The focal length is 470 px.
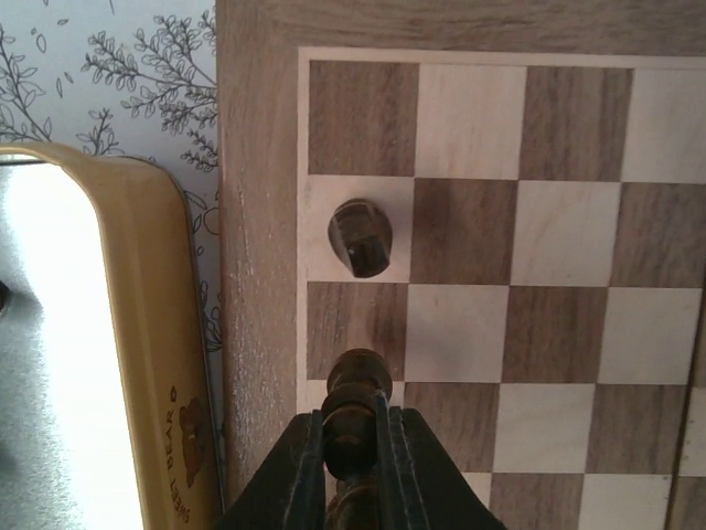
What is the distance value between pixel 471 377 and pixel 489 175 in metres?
0.061

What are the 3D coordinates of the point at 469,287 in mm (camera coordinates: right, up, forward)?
(34, -7, 140)

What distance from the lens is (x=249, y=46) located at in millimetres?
128

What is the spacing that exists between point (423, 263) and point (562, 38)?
0.072 metres

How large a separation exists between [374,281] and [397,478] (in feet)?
0.260

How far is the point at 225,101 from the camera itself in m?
0.130

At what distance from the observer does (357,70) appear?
12.9cm

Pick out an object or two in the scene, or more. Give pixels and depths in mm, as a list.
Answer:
- board [562,221]: 137 mm
- gold-rimmed tin [143,332]: 116 mm

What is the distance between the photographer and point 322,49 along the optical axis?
128 millimetres

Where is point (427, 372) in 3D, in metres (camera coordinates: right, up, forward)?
(0.023, -0.033, 0.145)

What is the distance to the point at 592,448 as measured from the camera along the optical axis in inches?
5.89

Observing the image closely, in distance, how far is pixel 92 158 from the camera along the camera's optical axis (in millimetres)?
113

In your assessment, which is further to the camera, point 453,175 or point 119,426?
point 119,426

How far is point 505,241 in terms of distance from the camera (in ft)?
0.453

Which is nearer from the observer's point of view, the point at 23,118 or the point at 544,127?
the point at 544,127

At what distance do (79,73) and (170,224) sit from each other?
0.200 feet

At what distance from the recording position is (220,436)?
0.547 ft
